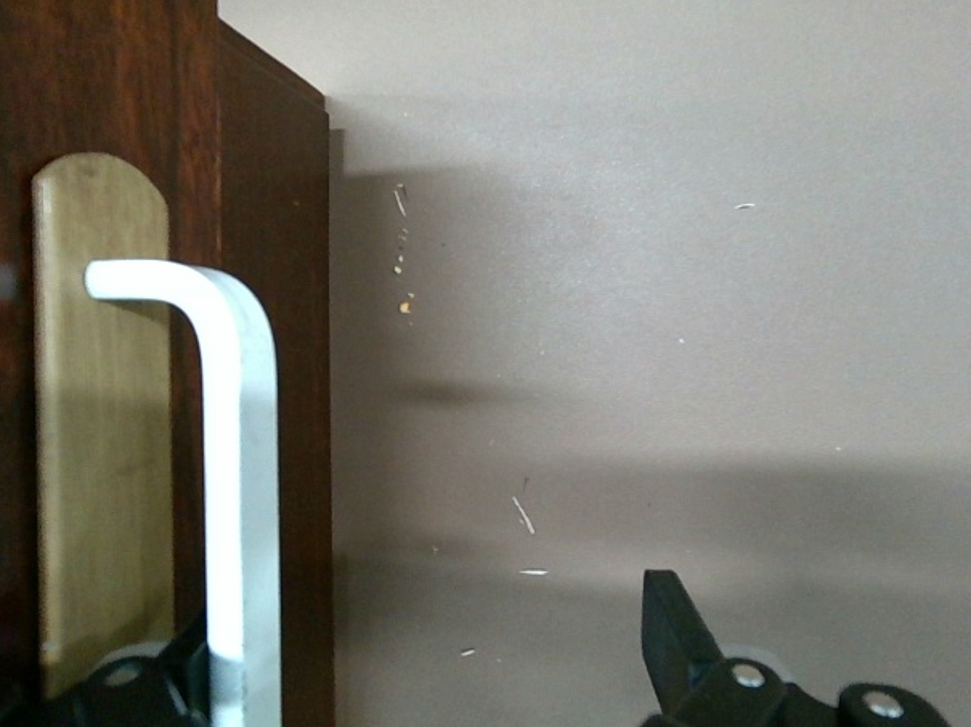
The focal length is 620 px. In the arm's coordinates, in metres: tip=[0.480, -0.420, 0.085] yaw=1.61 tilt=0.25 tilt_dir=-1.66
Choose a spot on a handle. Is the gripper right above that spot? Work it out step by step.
Handle: pixel (227, 316)
Going straight down, the gripper lands at: (532, 486)
Error right in the image: about -0.025 m
Error up in the image: about 0.072 m
Image right, in the arm's axes = (cos(yaw), sin(yaw)) = (cos(1.61), sin(1.61)) = (-0.039, 0.999)
Image up, in the arm's axes = (-sin(yaw), cos(yaw)) = (-0.999, -0.039)
Move = error right * image right + error up * image up = -0.025 * (-0.039, 0.999) + 0.072 * (-0.999, -0.039) = (-0.071, -0.028) m
Target = tip + move = (0.480, -0.420) + (-0.071, -0.028) = (0.409, -0.448) m
Distance to move = sqrt((-0.071)^2 + (-0.028)^2) = 0.076 m
Lined up (within 0.02 m)? 0.076 >= 0.02, so no
